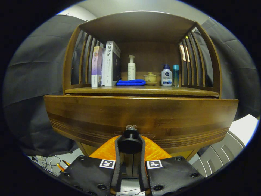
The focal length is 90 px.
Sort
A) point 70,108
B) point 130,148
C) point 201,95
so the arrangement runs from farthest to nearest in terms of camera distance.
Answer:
point 201,95 > point 70,108 > point 130,148

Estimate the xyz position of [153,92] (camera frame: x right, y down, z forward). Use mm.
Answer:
(57, -15, 216)

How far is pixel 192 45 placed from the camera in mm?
282

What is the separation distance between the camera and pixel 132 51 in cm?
53.0

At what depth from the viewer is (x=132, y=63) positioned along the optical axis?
0.448 m

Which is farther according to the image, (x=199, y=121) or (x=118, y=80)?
(x=118, y=80)

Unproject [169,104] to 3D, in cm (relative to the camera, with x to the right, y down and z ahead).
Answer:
(6.7, 1.2, 14.2)

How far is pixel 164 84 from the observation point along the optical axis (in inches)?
17.57

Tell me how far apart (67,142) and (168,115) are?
3.239 ft

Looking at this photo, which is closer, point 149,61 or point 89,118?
point 89,118

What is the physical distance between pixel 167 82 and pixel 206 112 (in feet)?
1.090

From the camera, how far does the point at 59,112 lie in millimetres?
185

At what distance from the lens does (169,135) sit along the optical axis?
0.505ft

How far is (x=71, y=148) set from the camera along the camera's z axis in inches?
25.72

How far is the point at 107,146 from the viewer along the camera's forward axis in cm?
10.0

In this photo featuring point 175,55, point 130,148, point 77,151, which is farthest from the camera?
point 77,151

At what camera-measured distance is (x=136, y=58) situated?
1.759ft

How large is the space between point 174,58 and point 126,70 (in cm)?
34.3

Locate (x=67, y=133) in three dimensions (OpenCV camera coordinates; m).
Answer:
(-0.184, 0.117, 0.190)

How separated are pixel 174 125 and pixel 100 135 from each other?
0.154 meters

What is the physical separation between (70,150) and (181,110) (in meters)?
1.104

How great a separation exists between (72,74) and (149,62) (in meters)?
0.755

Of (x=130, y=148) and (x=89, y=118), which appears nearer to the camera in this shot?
(x=130, y=148)
